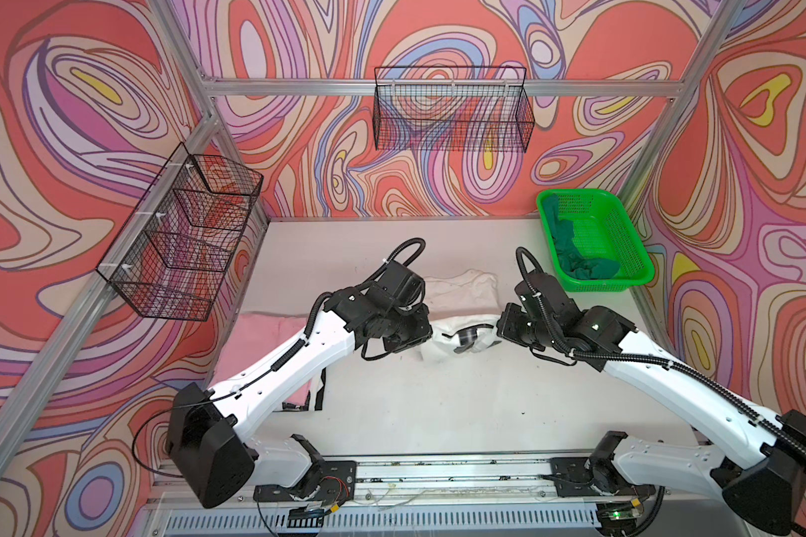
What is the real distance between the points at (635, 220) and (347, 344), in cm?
105.3
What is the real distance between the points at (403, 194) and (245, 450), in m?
0.91
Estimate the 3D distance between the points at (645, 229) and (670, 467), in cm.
76.4
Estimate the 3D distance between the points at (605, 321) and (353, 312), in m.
0.37
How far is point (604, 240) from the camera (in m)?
1.18
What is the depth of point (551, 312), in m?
0.57
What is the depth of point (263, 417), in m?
0.45
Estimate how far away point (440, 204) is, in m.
1.26
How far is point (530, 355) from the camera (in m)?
0.64
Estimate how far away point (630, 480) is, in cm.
62.1
